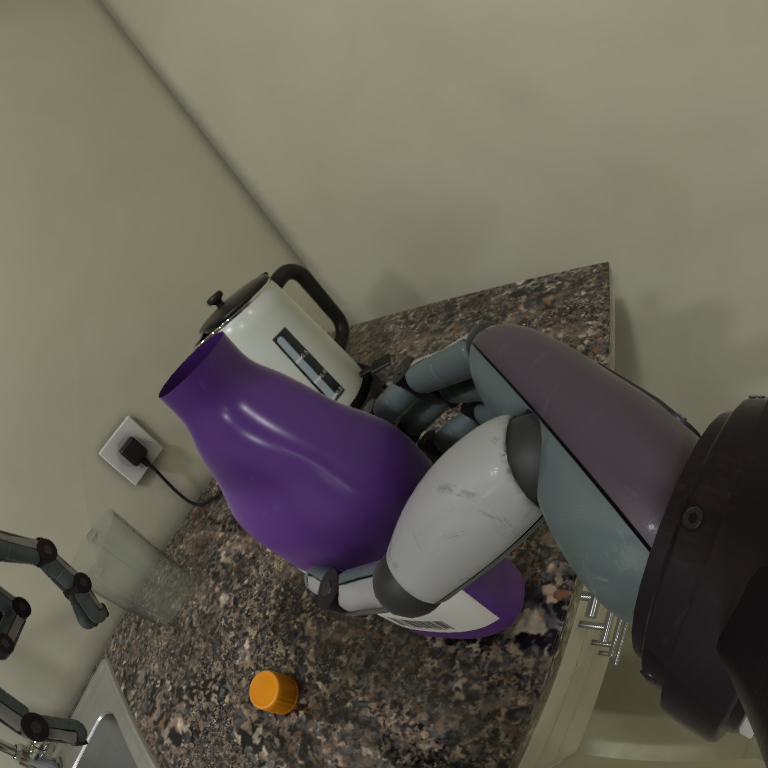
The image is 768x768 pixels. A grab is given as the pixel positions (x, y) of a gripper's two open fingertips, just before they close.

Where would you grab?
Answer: [[271, 723], [287, 664]]

